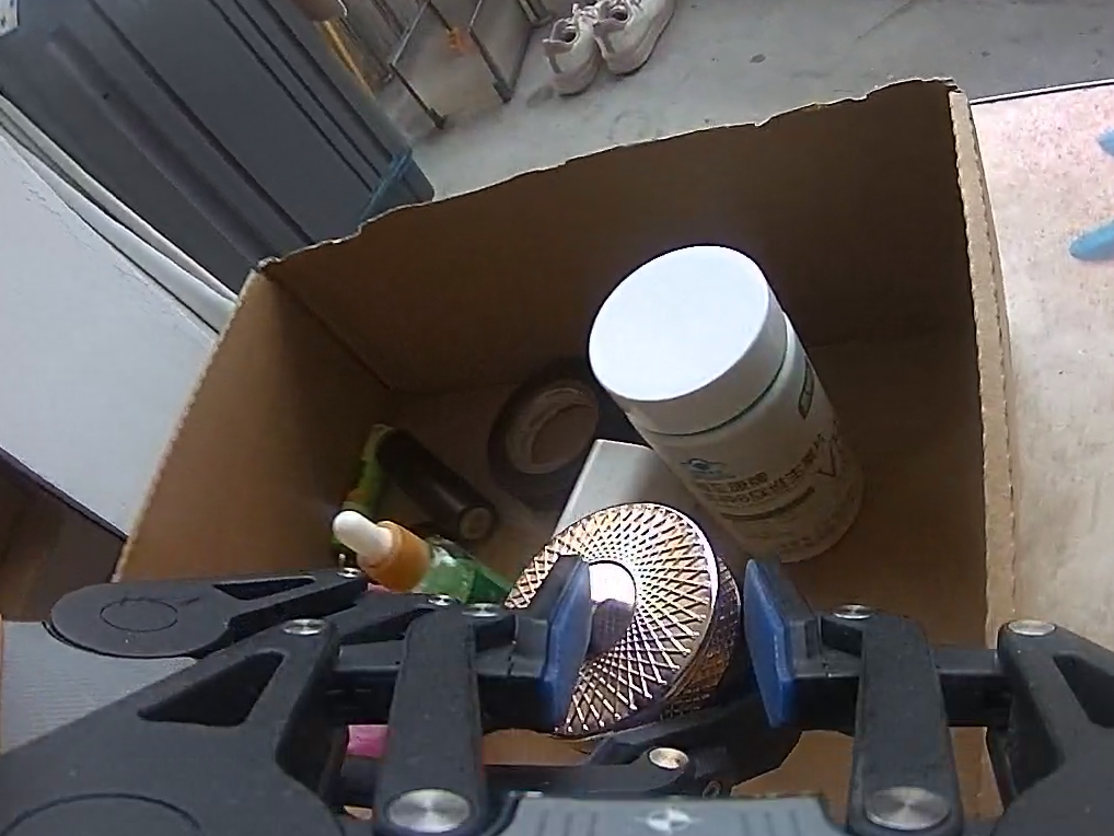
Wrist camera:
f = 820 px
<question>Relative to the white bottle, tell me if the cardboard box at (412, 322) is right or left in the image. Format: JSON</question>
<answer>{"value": "left"}</answer>
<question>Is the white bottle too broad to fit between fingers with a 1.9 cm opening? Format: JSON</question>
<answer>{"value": true}</answer>
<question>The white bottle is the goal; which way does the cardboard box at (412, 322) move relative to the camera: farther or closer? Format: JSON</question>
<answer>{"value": "closer"}</answer>
